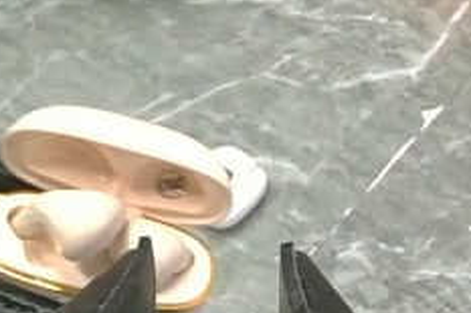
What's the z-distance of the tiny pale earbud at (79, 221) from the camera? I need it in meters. 0.167 meters
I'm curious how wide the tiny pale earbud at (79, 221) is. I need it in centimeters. 1.5 centimeters
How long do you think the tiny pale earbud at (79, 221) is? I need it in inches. 1.0 inches
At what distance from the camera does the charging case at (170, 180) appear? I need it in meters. 0.182 meters
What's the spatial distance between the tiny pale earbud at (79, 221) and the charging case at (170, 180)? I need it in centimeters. 2.4 centimeters
